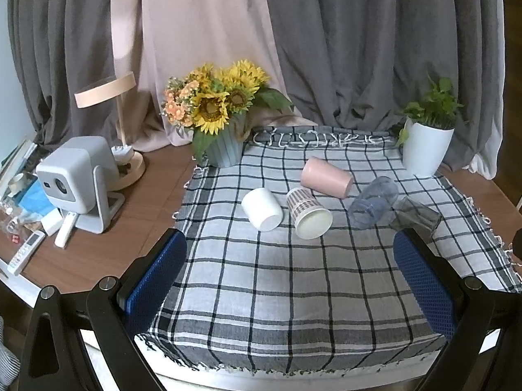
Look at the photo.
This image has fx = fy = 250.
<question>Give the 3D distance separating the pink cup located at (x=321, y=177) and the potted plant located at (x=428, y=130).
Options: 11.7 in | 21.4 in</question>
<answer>11.7 in</answer>
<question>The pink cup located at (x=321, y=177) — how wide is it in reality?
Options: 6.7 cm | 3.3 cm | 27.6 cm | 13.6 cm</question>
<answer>6.7 cm</answer>
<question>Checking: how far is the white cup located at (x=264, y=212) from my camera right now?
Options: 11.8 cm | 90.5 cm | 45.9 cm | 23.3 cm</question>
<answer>45.9 cm</answer>
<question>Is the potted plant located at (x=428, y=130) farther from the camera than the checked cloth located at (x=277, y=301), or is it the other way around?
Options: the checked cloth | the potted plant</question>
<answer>the potted plant</answer>
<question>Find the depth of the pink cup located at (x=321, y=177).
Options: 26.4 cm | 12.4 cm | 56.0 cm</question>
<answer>56.0 cm</answer>
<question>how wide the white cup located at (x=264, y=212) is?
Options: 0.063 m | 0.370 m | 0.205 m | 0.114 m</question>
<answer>0.063 m</answer>
